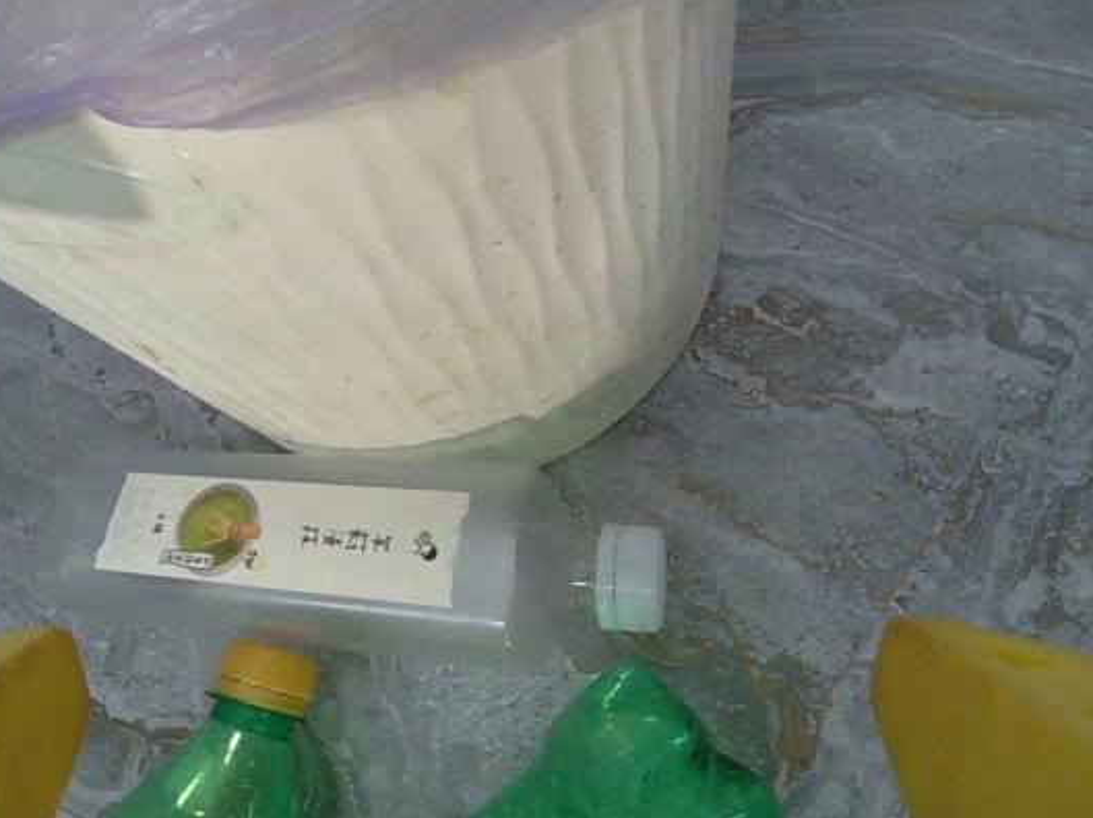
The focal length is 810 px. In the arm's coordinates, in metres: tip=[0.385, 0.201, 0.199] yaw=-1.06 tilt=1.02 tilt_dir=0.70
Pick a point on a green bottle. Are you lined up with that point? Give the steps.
Green bottle: at (627, 775)
Spot straight below the gripper: (631, 759)
Error right in the picture: about -0.002 m
Error up in the picture: about -0.003 m
Picture right, in the arm's axes = (cos(yaw), sin(yaw)) = (cos(-1.06), sin(-1.06)) = (0.489, -0.872)
Picture up, in the arm's axes = (-sin(yaw), cos(yaw)) = (0.872, 0.489)
Move = error right * picture right + error up * picture up = -0.002 * (0.489, -0.872) + (-0.003) * (0.872, 0.489) = (-0.004, 0.000) m
Goal = tip + move = (0.385, 0.201) + (-0.004, 0.000) = (0.381, 0.201) m
Length of the move = sqrt((-0.004)^2 + 0.000^2) = 0.004 m
Lined up (within 0.02 m)? 0.004 < 0.02, so yes
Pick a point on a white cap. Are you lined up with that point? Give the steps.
White cap: at (631, 552)
Spot straight below the gripper: (631, 759)
Error right in the picture: about 0.005 m
Error up in the picture: about 0.054 m
Picture right, in the arm's axes = (cos(yaw), sin(yaw)) = (cos(-1.06), sin(-1.06)) = (0.489, -0.872)
Picture up, in the arm's axes = (-sin(yaw), cos(yaw)) = (0.872, 0.489)
Move = error right * picture right + error up * picture up = 0.005 * (0.489, -0.872) + 0.054 * (0.872, 0.489) = (0.050, 0.022) m
Goal = tip + move = (0.385, 0.201) + (0.050, 0.022) = (0.435, 0.223) m
Length of the move = sqrt(0.050^2 + 0.022^2) = 0.055 m
Lined up (within 0.02 m)? 0.055 >= 0.02, so no
